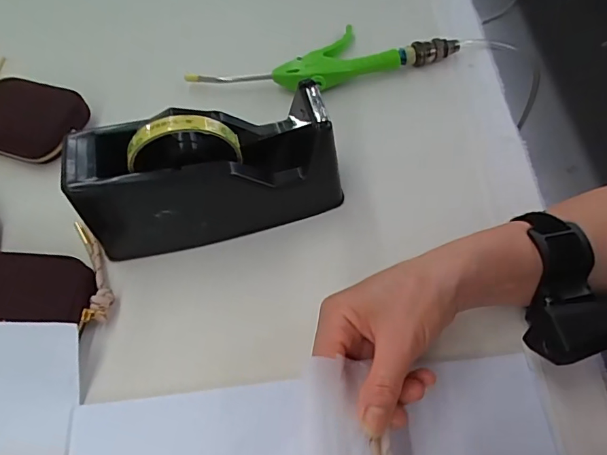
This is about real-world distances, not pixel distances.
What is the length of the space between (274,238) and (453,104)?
241 millimetres

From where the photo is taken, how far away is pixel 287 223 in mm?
385

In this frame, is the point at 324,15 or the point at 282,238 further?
the point at 324,15

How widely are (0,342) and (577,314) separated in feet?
1.286

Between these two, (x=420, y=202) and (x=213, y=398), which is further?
(x=420, y=202)

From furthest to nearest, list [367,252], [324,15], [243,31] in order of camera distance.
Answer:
[243,31] > [324,15] > [367,252]

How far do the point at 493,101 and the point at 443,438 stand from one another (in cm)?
33.0

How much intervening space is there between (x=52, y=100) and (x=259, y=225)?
25.0 cm

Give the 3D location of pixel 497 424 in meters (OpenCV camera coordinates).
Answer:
(0.129, 0.130, 0.299)

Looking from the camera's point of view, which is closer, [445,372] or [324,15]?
[445,372]

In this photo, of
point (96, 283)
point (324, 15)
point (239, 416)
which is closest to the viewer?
point (239, 416)

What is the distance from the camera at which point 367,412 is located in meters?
0.255

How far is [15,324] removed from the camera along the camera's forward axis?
0.323m

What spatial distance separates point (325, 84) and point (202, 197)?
7.47 inches

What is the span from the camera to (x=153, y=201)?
325 mm

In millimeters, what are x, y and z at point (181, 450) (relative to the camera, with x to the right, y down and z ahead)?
(-80, 146, 296)

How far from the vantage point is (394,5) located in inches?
22.15

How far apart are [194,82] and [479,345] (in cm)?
36.1

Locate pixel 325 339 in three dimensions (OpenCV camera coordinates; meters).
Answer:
(0.014, 0.068, 0.275)

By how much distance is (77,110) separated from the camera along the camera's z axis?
436 mm

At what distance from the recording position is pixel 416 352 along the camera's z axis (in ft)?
0.860

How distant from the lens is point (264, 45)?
685mm

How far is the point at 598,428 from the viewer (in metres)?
0.303
